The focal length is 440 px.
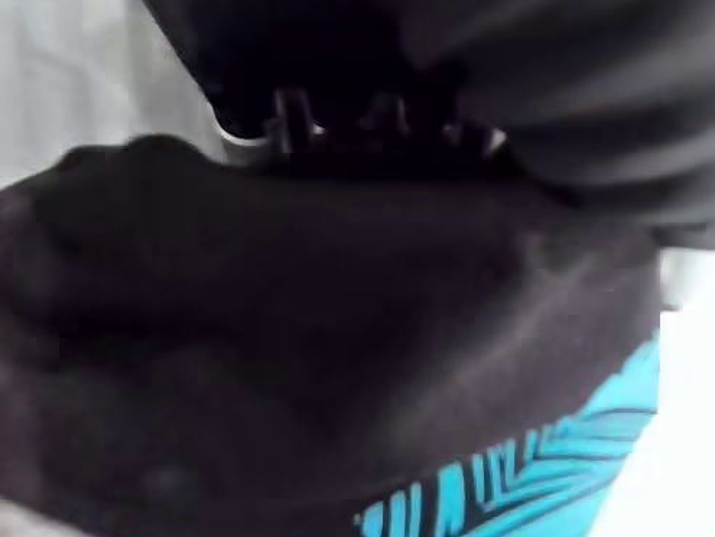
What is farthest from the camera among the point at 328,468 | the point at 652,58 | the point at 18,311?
the point at 18,311

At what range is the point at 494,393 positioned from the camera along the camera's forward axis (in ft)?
0.249

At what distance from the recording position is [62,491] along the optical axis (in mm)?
82

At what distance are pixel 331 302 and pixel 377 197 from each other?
0.021 m

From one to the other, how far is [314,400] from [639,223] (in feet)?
0.215

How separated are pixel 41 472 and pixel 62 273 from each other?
0.039 meters

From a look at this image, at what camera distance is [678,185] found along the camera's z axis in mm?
63

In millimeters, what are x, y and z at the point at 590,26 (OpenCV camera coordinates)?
(25, -26, 48)

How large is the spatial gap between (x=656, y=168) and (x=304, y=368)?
64 mm

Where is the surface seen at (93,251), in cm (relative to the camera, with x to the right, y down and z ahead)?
(-5.3, -0.3, 9.5)

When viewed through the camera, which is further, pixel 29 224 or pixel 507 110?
pixel 29 224

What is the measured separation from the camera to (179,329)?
0.087 meters

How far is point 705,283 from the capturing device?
0.133 metres

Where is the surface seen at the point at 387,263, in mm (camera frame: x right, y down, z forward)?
(6, -1, 80)

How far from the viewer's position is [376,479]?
7.0 centimetres

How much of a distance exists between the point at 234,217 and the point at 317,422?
0.041 m

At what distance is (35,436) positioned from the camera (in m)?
0.087

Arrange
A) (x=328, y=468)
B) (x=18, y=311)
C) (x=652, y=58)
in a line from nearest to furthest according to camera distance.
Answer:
1. (x=652, y=58)
2. (x=328, y=468)
3. (x=18, y=311)

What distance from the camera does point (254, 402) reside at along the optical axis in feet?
0.257

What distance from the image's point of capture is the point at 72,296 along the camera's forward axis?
0.094 metres

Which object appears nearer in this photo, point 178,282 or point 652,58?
point 652,58

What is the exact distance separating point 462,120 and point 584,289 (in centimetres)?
3.8
